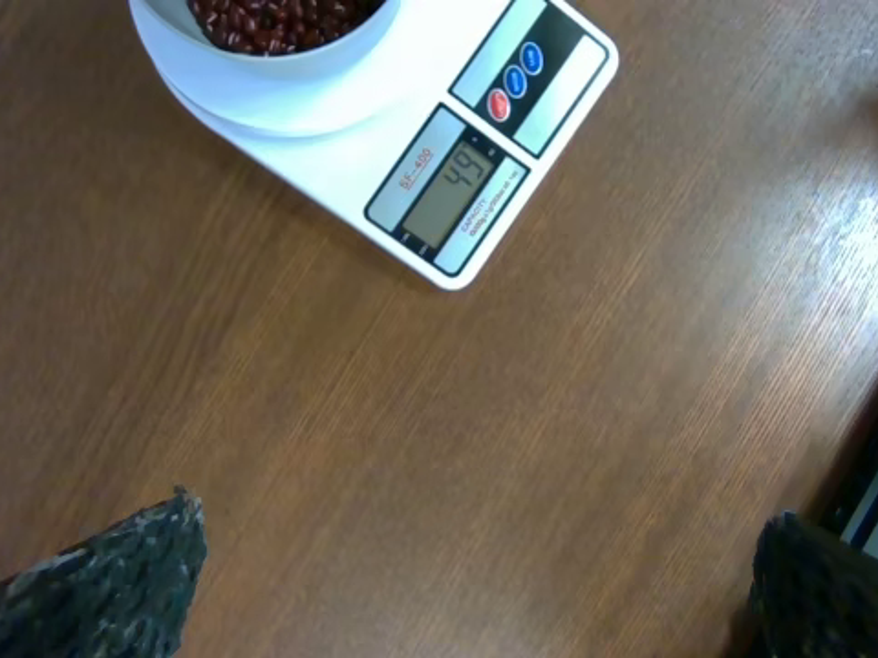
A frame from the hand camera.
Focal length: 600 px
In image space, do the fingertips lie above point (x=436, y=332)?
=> No.
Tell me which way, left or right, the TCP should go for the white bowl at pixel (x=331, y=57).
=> It's left for the white bowl at pixel (x=331, y=57).
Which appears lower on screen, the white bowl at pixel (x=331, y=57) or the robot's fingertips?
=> In the picture, the robot's fingertips appear lower than the white bowl at pixel (x=331, y=57).
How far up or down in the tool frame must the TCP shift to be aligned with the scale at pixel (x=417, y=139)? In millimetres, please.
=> Move the gripper 29 mm up.
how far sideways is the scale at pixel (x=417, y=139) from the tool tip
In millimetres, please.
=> It's 35 mm left.
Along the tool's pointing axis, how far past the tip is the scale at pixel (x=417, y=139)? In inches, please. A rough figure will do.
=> About 9 in, forward only.
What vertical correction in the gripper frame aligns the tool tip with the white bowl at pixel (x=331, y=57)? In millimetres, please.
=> Go 66 mm up.
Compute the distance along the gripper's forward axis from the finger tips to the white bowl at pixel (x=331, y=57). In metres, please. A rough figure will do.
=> Roughly 0.19 m.
